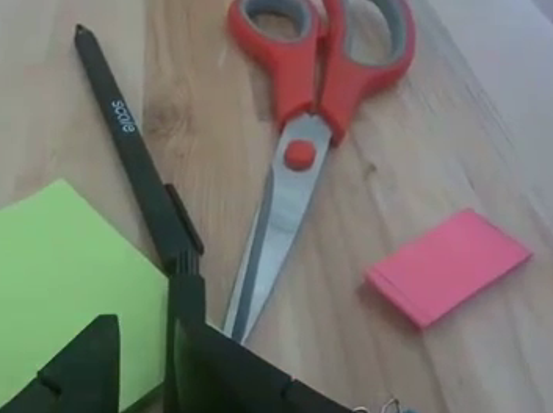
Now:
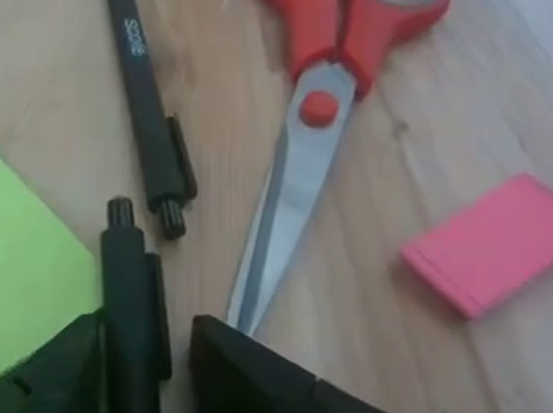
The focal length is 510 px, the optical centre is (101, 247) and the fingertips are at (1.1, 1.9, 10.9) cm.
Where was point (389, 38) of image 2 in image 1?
[359, 94]
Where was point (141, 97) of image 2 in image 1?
[138, 169]
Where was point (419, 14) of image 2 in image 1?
[385, 73]
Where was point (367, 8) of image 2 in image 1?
[340, 68]
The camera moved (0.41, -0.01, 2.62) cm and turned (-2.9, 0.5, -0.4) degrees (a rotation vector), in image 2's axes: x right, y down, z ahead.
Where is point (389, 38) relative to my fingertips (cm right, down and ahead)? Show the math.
Same point in image 1: (359, 94)
Lens distortion: small
With the camera's turn undone = (359, 94) rotated by (2.9, -0.5, 0.4) degrees = (359, 68)
Disparity in x = 359 − 389 = -30 px
Pixels from centre = 359 − 101 = 258 px
Depth = (focal length × move right − pixels from centre × move ahead) / disparity = (510 × 0.41 − 258 × 2.62) / (-30) = (209.1 − 675.96) / (-30) = -466.86 / (-30) = 15.6 cm
Right of the camera = (x − centre x) × depth / focal length = (389 − 101) × 15.6 / 510 = 8.8 cm
Down from the camera = (y − centre y) × depth / focal length = (38 − 247) × 15.6 / 510 = -6.4 cm
From the fingertips = (right, down, depth) − fingertips = (8.8, -6.4, 15.6) − (1.1, 1.9, 10.9) = (7.7, -8.3, 4.7) cm
Between the fingers? no
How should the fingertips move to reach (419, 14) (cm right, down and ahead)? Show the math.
Same point in image 1: (385, 73)
Lens distortion: small
With the camera's turn undone = (385, 73) rotated by (2.9, -0.5, 0.4) degrees = (386, 47)
Disparity in x = 386 − 419 = -33 px
Pixels from centre = 386 − 101 = 285 px
Depth = (focal length × move right − pixels from centre × move ahead) / disparity = (510 × 0.41 − 285 × 2.62) / (-33) = (209.1 − 746.7) / (-33) = -537.6 / (-33) = 16.3 cm
Right of the camera ≈ 10.3 cm
Down from the camera ≈ -7.6 cm
From the fingertips = (right, down, depth) − fingertips = (10.3, -7.6, 16.3) − (1.1, 1.9, 10.9) = (9.2, -9.5, 5.4) cm
Between the fingers? no
